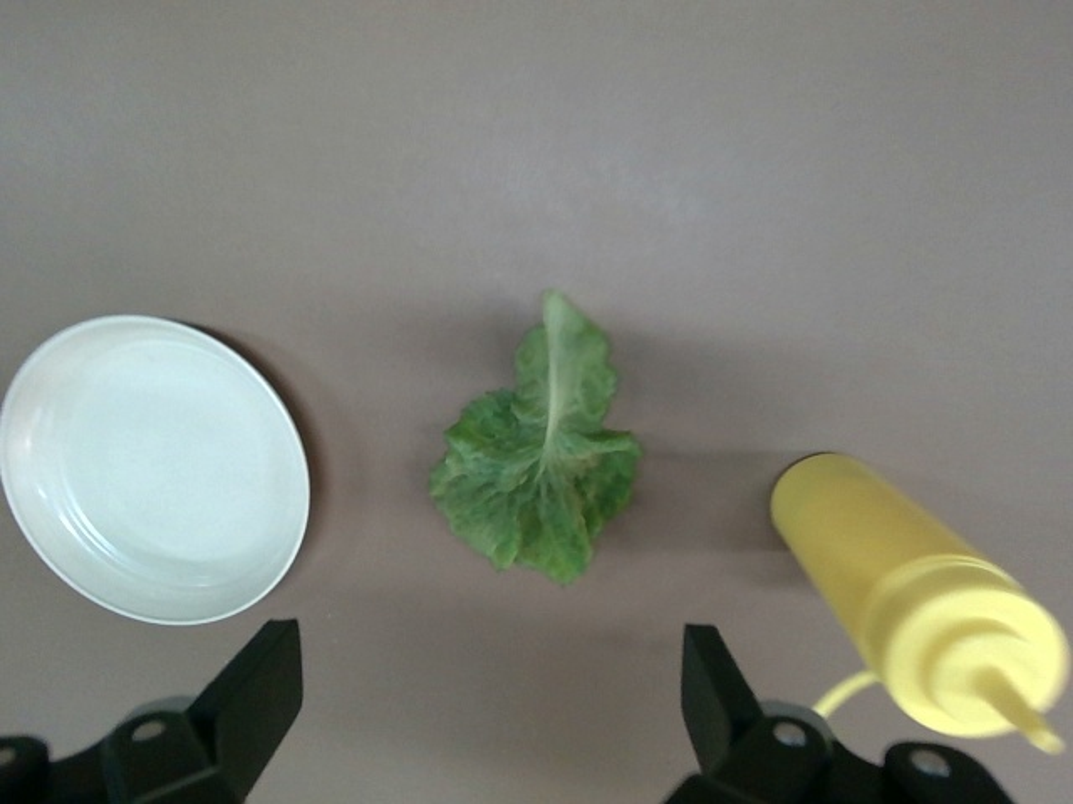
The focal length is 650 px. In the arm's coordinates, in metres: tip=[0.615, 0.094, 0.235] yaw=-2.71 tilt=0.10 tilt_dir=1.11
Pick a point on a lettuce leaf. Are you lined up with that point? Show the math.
Lettuce leaf: at (530, 478)
Going straight down, the gripper lands at: (547, 441)
Gap right in the image ≈ -0.010 m
Gap up in the image ≈ -0.024 m
Image right, in the arm's axes = (cos(yaw), sin(yaw)) = (cos(-2.71), sin(-2.71)) = (-0.908, -0.418)
Image up, in the arm's axes = (-sin(yaw), cos(yaw)) = (0.418, -0.908)
Move = gap right × image right + gap up × image up = -0.010 × (-0.908, -0.418) + (-0.024) × (0.418, -0.908) = (-0.001, 0.026) m
Target = tip + move = (0.615, 0.094) + (-0.001, 0.026) = (0.614, 0.120) m
Length of the move = √((-0.001)² + 0.026²) = 0.026 m
Lined up (within 0.02 m)? 0.026 ≥ 0.02, so no
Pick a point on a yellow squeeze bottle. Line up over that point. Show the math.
Yellow squeeze bottle: at (963, 649)
Going straight down, the gripper lands at: (547, 441)
Gap right in the image ≈ 0.154 m
Gap up in the image ≈ -0.038 m
Image right, in the arm's axes = (cos(yaw), sin(yaw)) = (cos(-2.71), sin(-2.71)) = (-0.908, -0.418)
Image up, in the arm's axes = (-sin(yaw), cos(yaw)) = (0.418, -0.908)
Move = gap right × image right + gap up × image up = 0.154 × (-0.908, -0.418) + (-0.038) × (0.418, -0.908) = (-0.156, -0.030) m
Target = tip + move = (0.615, 0.094) + (-0.156, -0.030) = (0.459, 0.064) m
Length of the move = √((-0.156)² + (-0.030)²) = 0.159 m
Lined up before the move (within 0.02 m)? 0.159 ≥ 0.02, so no
